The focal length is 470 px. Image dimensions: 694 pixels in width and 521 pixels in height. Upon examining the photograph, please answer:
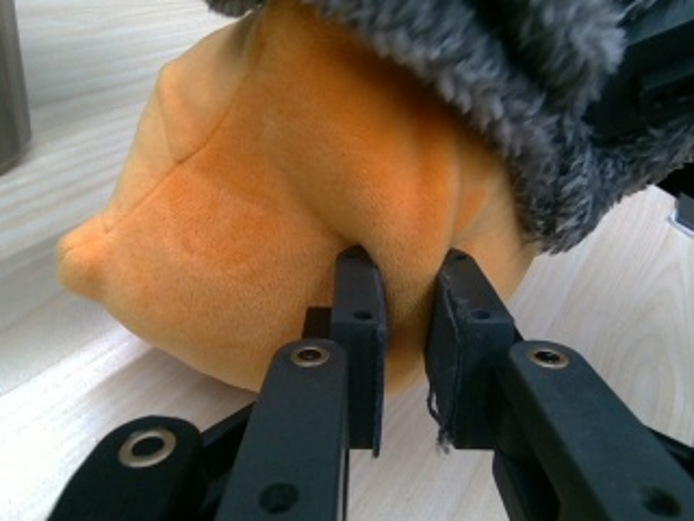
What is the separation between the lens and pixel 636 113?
0.10 metres

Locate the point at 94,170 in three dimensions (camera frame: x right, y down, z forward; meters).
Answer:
(-0.111, -0.039, 0.208)

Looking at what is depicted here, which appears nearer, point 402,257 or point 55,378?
point 402,257

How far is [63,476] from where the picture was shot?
13.0cm

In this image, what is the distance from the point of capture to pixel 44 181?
0.646ft

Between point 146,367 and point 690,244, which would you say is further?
point 690,244

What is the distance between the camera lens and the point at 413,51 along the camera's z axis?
7.1 centimetres

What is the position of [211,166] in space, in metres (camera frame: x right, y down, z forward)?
(-0.028, -0.020, 0.099)

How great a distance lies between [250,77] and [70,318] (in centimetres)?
10.9

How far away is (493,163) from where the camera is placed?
0.335ft

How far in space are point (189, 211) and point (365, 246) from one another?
0.04 meters

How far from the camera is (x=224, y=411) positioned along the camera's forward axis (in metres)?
0.15

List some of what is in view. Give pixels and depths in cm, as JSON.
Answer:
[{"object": "orange plush", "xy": [259, 196], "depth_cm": 9.8}, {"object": "grey cloth", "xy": [508, 66], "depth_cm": 7.7}]

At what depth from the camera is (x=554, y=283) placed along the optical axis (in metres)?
0.24

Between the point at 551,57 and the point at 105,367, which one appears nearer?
the point at 551,57

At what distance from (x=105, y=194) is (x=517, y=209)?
0.17 metres

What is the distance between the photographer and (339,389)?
6.4 cm

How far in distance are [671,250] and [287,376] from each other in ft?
1.03
